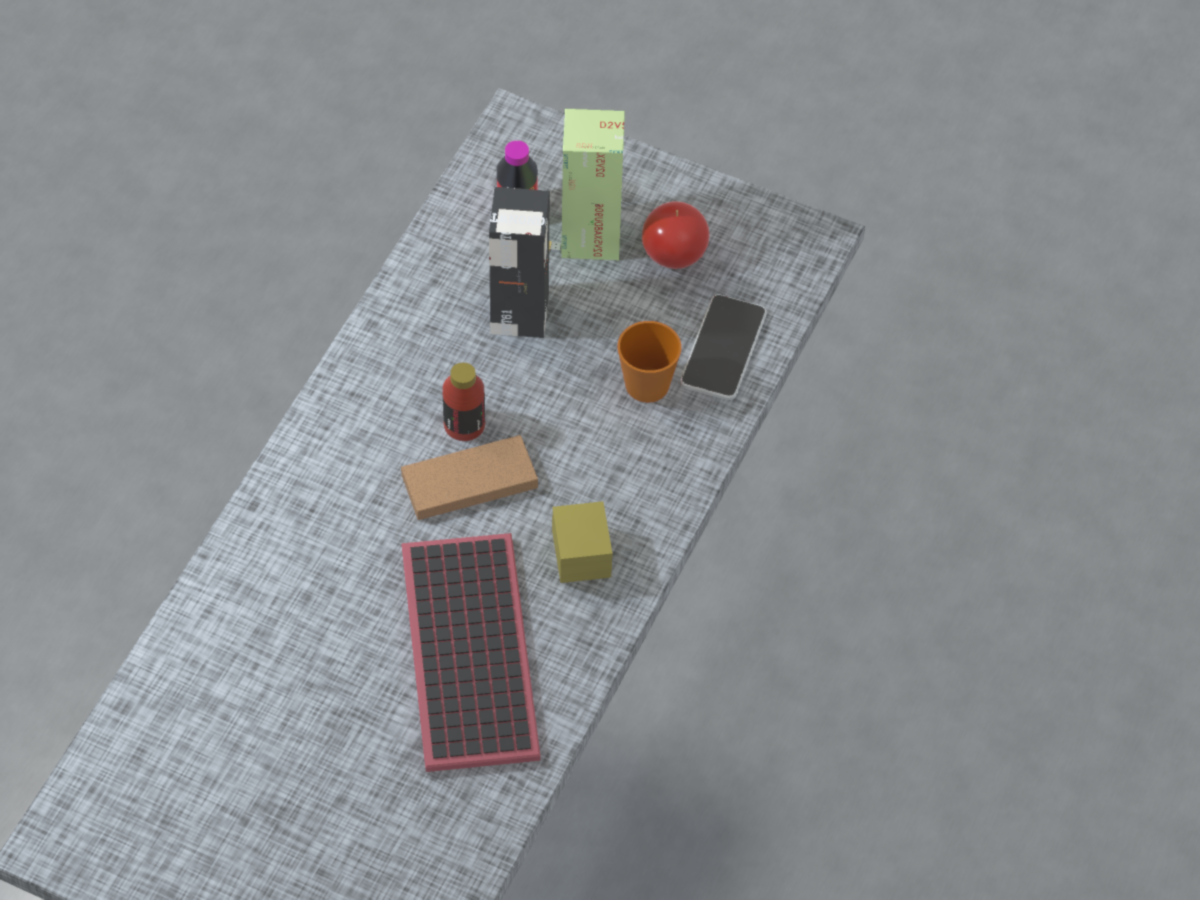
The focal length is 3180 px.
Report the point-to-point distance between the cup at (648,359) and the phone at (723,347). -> Around 0.10 metres, point to point.
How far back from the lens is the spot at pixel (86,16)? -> It's 5.28 metres away.
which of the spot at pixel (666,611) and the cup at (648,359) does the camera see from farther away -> The spot at pixel (666,611) is more distant.
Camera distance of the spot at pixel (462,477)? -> About 3.78 metres.
